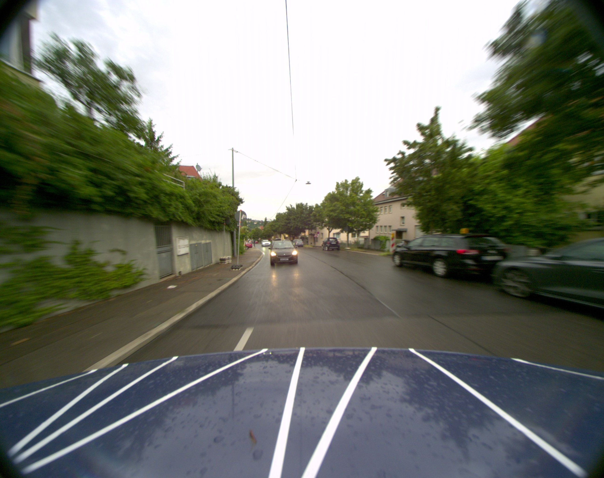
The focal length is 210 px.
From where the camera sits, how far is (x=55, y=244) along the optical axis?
168 inches

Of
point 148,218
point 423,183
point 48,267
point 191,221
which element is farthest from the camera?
point 423,183

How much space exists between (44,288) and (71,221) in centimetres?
146

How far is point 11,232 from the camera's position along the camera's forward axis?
362cm

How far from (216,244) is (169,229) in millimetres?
5308

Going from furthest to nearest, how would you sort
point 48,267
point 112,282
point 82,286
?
point 112,282 > point 82,286 > point 48,267

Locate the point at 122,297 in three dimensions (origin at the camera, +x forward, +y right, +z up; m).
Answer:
(5.84, -4.97, -1.53)

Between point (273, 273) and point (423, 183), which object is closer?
point (273, 273)

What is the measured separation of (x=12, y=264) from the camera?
362cm

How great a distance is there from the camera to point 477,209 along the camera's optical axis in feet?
41.7

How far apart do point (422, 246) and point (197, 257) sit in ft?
33.4

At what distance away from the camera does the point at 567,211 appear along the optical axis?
450 inches

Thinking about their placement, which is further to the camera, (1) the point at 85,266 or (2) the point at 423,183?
(2) the point at 423,183

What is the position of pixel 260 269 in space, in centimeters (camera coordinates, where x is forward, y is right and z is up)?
(1180, -238, -158)

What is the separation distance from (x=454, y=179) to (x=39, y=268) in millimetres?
15865

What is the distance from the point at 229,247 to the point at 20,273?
13162mm

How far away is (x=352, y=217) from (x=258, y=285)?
19496 millimetres

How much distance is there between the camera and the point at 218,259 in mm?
13817

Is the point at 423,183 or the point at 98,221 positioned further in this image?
the point at 423,183

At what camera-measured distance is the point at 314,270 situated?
1037 centimetres

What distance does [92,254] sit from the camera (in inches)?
198

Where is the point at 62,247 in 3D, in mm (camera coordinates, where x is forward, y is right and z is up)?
(4402, -4998, -118)

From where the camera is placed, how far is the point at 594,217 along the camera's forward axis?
12.0 meters
